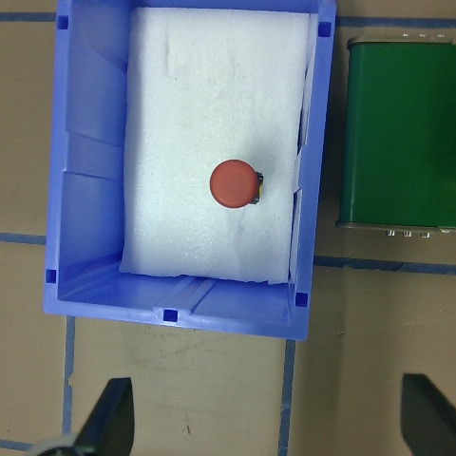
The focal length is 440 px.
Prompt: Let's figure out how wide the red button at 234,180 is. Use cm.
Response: 3.8

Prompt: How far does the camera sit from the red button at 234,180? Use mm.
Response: 343

